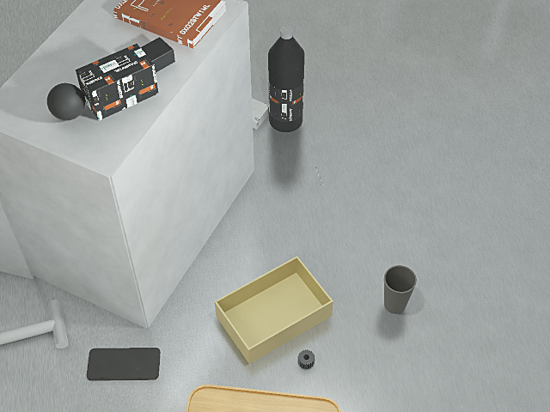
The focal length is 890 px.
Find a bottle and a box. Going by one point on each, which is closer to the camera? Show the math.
Bottle: pixel (286, 82), depth ~ 214.5 cm
Box: pixel (118, 81), depth ~ 155.9 cm
Depths: 155.9 < 214.5
Closer: box
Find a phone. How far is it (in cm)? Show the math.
Position in the image: (124, 364)
Edge pixels: (87, 364), (159, 363)
Span in pixels = sqrt((159 - 87)**2 + (364 - 363)**2) = 72 px
True span ~ 15.2 cm
Distance = focal length * true span / span in pixels = 890 * 15.2 / 72 = 187.9 cm
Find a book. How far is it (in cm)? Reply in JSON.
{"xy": [173, 17], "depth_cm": 173.5}
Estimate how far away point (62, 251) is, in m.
1.85
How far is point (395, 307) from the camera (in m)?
1.94
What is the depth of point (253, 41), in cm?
249.2
